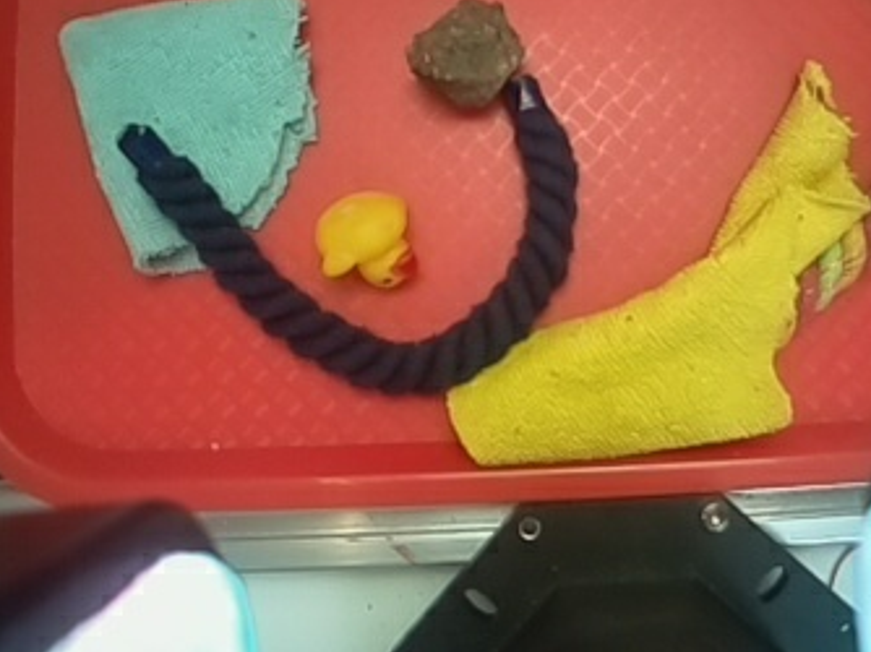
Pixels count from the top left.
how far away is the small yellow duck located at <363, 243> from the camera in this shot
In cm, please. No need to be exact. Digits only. 29
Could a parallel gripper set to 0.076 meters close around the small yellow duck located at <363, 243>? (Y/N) Y
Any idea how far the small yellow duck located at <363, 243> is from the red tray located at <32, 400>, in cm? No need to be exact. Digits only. 13
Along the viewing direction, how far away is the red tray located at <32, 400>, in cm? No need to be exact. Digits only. 29
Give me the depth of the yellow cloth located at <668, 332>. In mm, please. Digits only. 276
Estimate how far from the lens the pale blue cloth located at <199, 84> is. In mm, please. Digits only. 295
